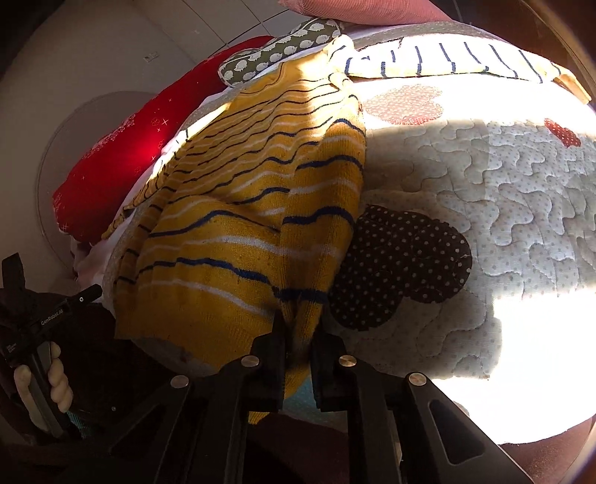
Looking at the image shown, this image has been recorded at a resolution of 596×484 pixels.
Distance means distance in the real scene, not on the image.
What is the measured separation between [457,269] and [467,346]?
3.6 cm

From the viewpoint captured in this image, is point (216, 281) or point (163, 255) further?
point (163, 255)

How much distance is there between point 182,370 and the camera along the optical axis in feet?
0.499

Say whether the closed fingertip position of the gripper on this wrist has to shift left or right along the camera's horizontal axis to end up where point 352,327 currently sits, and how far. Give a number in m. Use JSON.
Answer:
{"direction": "right", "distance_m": 0.029}

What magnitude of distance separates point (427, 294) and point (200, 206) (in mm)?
184

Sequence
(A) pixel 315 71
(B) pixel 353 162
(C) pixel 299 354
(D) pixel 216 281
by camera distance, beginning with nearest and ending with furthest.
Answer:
(C) pixel 299 354
(B) pixel 353 162
(D) pixel 216 281
(A) pixel 315 71

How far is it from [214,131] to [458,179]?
397mm

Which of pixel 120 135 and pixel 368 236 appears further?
pixel 120 135

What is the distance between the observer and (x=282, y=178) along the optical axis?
6.83 inches

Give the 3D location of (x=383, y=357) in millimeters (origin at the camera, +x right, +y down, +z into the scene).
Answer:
(43, 48, 95)

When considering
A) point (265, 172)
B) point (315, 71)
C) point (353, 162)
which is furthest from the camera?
point (315, 71)

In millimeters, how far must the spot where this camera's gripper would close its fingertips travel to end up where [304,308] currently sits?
26

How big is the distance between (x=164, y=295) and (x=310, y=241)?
0.490 ft

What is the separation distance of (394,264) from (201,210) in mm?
160

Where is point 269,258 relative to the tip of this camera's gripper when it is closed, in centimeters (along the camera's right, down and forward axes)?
(-1.5, -3.5, 0.2)

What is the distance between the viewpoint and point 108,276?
0.340m

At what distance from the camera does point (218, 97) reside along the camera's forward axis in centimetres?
52.4

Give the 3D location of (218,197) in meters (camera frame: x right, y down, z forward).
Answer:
(-0.078, -0.061, 0.223)

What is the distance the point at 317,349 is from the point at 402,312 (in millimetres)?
43

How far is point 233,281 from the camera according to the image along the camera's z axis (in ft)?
0.470

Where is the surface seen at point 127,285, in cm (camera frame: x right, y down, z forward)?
(-21.3, 3.7, 23.4)

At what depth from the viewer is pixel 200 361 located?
0.142 meters

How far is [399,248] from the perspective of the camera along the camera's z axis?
107 millimetres

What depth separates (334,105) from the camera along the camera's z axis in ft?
0.645

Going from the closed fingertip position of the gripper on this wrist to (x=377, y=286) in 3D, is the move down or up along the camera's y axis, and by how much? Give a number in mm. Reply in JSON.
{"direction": "up", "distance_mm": 22}

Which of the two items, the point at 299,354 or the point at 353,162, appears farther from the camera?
the point at 353,162

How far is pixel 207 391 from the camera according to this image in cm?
6.4
